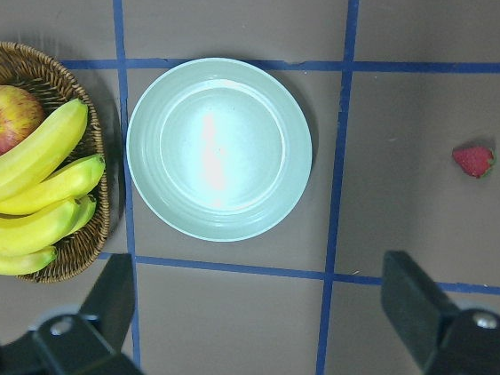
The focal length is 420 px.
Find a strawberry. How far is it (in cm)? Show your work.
Location: (475, 161)
Edge pixels: (471, 146), (477, 178)
Apparent size = √((477 - 471)² + (178 - 146)²) = 33 px
Real size ≈ 3.1 cm
Distance from the camera = focal length × real size / apparent size = 420 × 3.1 / 33 = 39.5 cm
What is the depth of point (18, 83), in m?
0.468
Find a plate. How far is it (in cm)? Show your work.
Location: (218, 139)
Edge pixels: (152, 83), (285, 216)
Apparent size = √((285 - 152)² + (216 - 83)²) = 188 px
Real size ≈ 19.8 cm
Distance from the camera = focal length × real size / apparent size = 420 × 19.8 / 188 = 44.2 cm
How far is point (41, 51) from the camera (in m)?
0.465
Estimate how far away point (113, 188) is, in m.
0.495
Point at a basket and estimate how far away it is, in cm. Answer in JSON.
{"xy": [0, 63], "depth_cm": 45.0}
